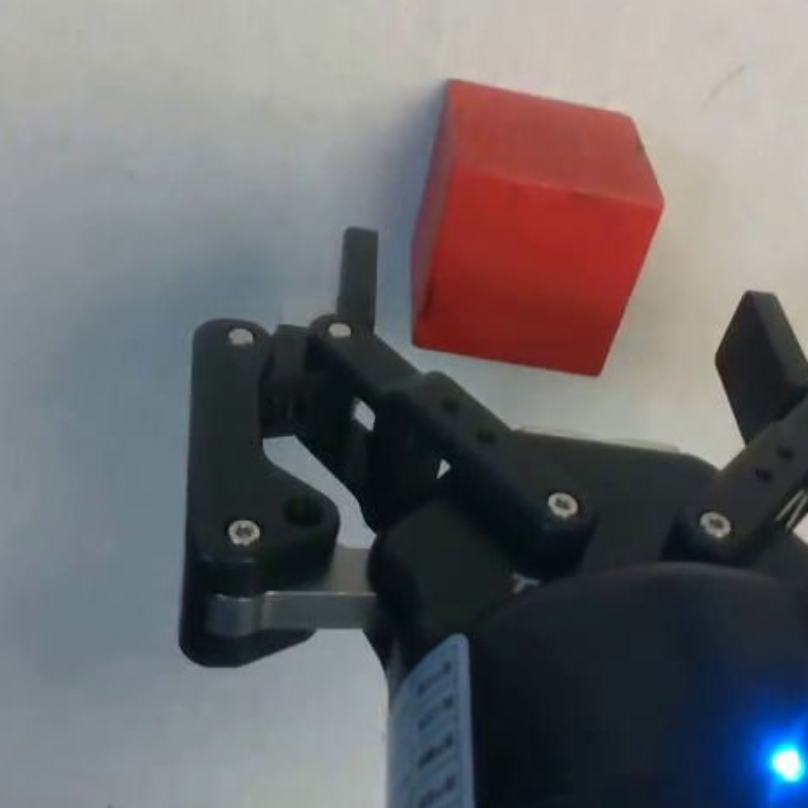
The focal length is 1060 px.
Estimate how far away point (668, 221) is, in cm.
29.9
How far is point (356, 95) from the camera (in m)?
0.276
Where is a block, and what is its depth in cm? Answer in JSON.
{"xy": [533, 225], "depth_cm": 24.6}
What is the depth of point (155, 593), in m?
0.394
